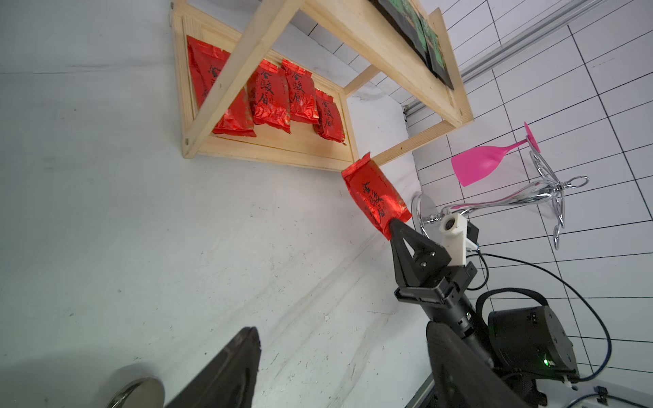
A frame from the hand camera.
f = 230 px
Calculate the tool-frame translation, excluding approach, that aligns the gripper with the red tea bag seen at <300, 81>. left 5.6 centimetres; up 8.8 centimetres
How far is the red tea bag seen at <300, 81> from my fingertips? roughly 35.2 centimetres
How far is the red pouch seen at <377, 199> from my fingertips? roughly 20.8 centimetres
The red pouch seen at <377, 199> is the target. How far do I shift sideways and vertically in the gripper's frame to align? right 5.1 centimetres; down 3.6 centimetres
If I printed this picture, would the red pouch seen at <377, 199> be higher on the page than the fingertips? yes
